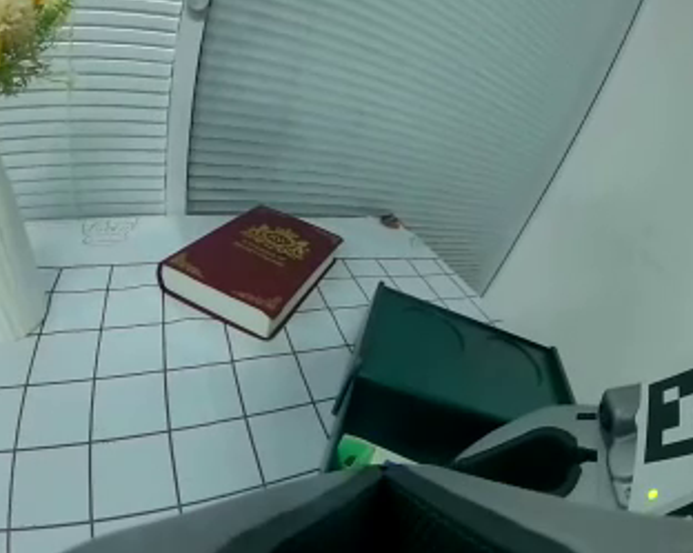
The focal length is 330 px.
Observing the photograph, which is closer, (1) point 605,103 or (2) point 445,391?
(2) point 445,391

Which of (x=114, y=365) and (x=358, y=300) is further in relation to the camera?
(x=358, y=300)

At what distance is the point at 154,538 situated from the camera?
5.2cm

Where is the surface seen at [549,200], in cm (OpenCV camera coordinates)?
(69.4, -27.3, 103.0)

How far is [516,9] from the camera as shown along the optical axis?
1.908 ft

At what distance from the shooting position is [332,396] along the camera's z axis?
33.5 cm

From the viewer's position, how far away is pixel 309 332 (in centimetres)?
40.5

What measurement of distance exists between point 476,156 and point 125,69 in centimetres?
76.6

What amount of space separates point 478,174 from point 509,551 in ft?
3.07

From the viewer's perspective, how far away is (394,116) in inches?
25.51

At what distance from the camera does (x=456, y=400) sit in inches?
11.04

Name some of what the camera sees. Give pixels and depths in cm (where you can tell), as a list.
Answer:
- table [63,405]
- red book [249,265]: 40.8 cm

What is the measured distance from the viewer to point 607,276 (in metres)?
0.86

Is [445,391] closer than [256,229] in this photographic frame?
Yes

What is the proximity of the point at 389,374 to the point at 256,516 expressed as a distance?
0.761 feet

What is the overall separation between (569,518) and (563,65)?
1061 millimetres

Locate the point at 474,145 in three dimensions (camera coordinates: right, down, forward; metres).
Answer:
(0.315, -0.335, 0.785)

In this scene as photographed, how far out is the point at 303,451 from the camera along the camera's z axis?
276mm
